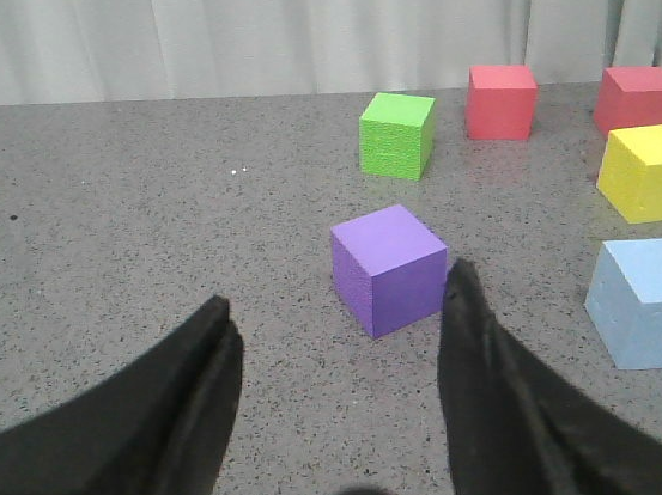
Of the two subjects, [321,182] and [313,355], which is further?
[321,182]

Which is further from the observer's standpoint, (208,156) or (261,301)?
(208,156)

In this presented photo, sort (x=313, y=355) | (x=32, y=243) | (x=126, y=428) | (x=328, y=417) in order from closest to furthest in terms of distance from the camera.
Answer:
(x=126, y=428) < (x=328, y=417) < (x=313, y=355) < (x=32, y=243)

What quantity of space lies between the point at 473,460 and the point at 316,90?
2.221 ft

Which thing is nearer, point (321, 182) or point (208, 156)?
point (321, 182)

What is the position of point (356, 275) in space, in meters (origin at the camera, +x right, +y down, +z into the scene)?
(0.017, 0.019, 0.397)

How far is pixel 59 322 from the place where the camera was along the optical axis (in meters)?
0.445

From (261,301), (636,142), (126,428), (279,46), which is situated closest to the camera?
(126,428)

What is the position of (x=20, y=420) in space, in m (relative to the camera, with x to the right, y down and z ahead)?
(-0.191, 0.106, 0.380)

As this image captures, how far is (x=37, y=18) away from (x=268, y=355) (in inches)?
20.82

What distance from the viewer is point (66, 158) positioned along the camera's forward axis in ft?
2.092

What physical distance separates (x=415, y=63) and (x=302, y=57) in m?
0.141

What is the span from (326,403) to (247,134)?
371 mm

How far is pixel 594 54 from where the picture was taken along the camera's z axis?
2.281 feet

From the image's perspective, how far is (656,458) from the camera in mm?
69

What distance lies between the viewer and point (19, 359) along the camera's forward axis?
16.54 inches

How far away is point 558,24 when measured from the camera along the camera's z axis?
0.668m

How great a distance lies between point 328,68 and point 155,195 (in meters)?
0.280

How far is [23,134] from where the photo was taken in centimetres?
68.5

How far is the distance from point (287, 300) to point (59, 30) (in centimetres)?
47.8

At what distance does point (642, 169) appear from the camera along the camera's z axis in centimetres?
46.3

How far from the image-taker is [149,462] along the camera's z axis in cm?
7.6

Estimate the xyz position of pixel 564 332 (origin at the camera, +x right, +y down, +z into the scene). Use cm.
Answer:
(16.1, 5.9, 40.7)
